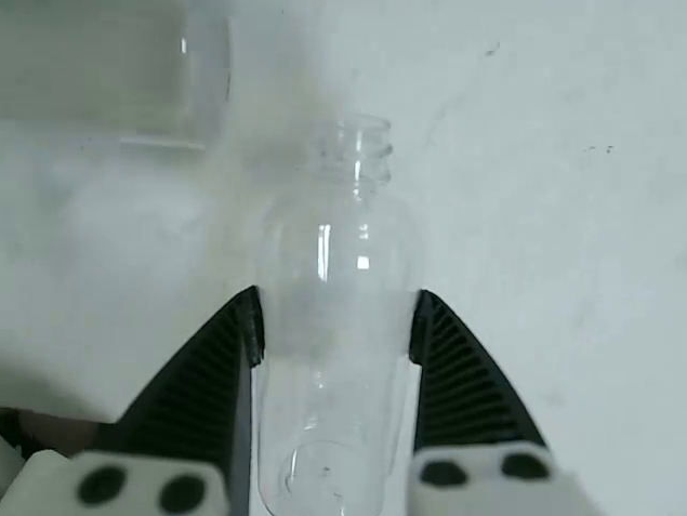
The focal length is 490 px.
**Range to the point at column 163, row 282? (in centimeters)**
17.6 cm

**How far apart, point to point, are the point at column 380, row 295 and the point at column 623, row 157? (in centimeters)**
8.8 cm

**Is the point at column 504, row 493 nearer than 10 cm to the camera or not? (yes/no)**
yes

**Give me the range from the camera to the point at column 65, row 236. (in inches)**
6.7 in

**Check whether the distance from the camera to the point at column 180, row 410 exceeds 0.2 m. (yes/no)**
no

